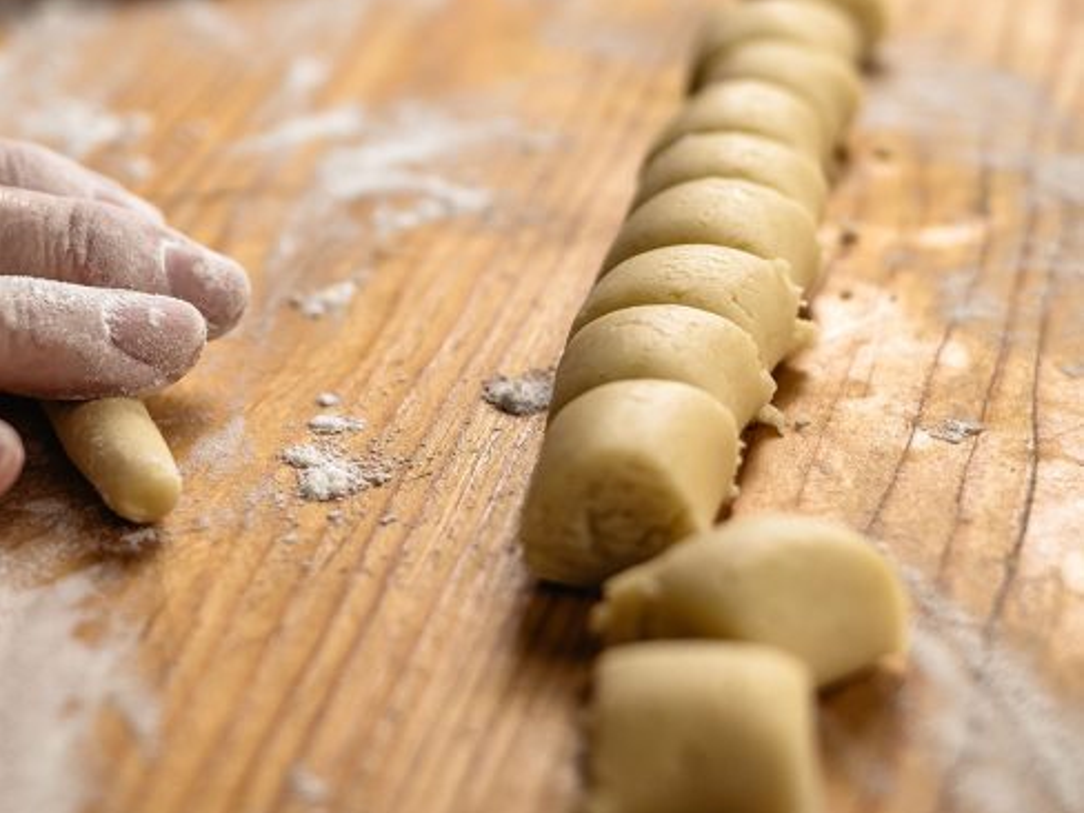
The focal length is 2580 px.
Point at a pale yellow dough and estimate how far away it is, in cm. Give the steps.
Position in the image: (767, 594)
Opposite edges: (605, 587), (907, 603)
Size in the image = sqrt((907 - 605)^2 + (603 - 587)^2) = 302 px
Physical size ≈ 3.5 cm
Distance from the camera = focal length * physical size / size in the image = 2580 * 3.5 / 302 = 29.9 cm
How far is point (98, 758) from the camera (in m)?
0.296
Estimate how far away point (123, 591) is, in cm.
31.9
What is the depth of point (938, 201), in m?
0.401
